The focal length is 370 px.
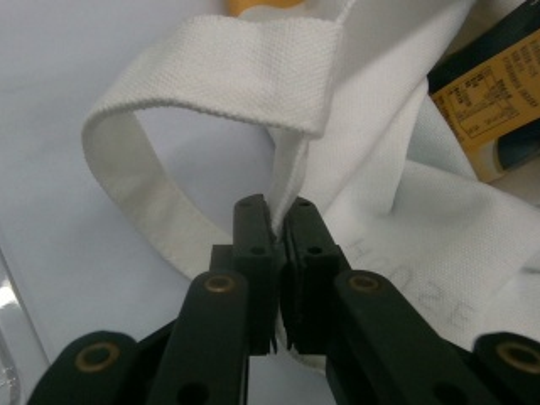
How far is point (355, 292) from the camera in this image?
0.071 meters

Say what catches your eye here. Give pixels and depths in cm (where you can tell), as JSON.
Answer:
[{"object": "looped strap", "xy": [215, 76]}, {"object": "bag", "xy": [419, 245], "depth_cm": 13.6}]

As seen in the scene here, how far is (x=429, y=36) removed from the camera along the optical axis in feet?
0.380

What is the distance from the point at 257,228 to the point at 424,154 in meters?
0.087

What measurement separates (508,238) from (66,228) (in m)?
0.154

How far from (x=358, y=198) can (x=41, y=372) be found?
0.412 ft

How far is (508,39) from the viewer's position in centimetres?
12.6

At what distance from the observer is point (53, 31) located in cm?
14.7

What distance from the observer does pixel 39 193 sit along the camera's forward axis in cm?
12.9

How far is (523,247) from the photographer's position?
12.7 cm

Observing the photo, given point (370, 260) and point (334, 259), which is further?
point (370, 260)

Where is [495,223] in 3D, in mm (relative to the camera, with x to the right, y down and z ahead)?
(74, 7, 128)

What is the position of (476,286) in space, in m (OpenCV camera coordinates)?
(0.067, 0.027, 0.126)

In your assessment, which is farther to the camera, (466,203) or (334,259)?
(466,203)

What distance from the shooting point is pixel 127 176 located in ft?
0.337

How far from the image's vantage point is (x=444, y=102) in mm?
148

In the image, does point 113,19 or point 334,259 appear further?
point 113,19

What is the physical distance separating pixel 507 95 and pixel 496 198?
3.4 centimetres
